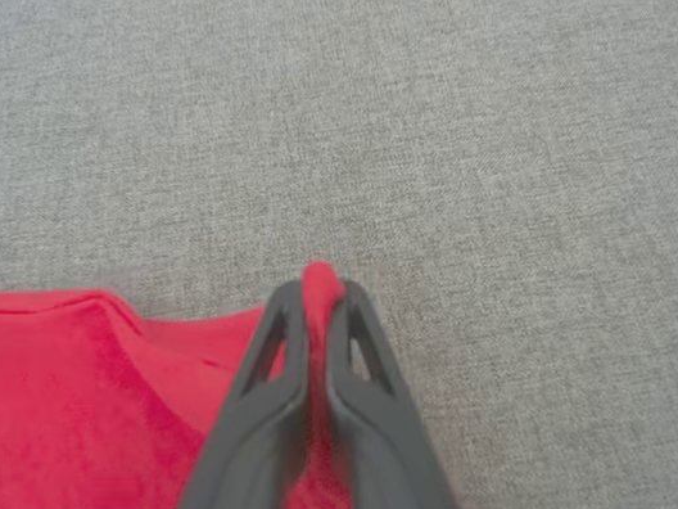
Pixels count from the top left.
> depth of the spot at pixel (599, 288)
around 153 millimeters
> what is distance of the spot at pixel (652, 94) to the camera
around 178 millimeters
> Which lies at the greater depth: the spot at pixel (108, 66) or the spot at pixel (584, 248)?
the spot at pixel (108, 66)
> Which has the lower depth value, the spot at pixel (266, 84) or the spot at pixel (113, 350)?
the spot at pixel (113, 350)
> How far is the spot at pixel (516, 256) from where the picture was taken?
around 158 millimeters
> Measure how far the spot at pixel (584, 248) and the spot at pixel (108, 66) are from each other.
around 156 millimeters
